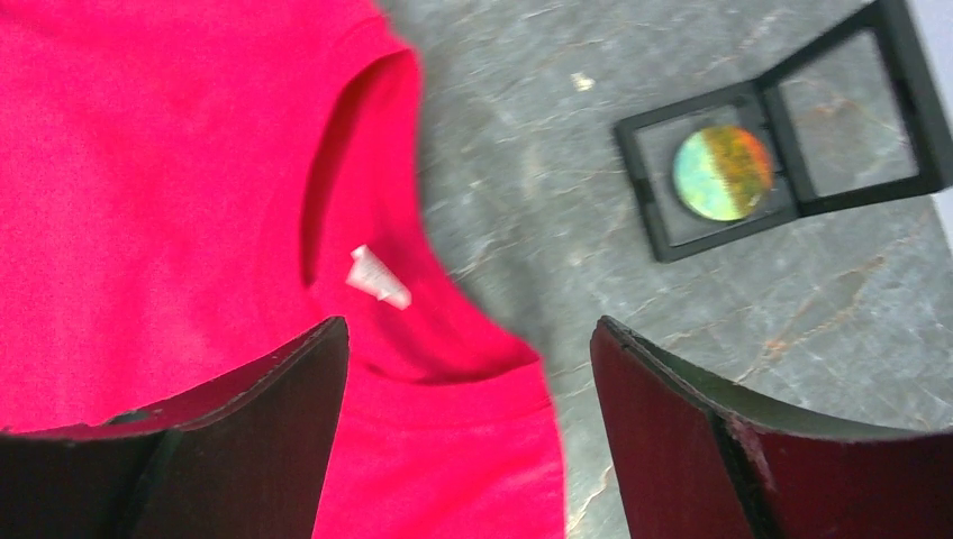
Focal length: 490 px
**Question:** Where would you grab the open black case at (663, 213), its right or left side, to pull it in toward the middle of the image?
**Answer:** Left

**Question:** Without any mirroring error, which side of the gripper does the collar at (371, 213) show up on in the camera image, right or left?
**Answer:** Left

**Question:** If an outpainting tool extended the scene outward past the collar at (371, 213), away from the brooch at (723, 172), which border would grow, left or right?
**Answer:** Left

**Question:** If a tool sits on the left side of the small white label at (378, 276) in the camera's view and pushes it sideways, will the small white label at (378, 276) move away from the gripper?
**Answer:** No

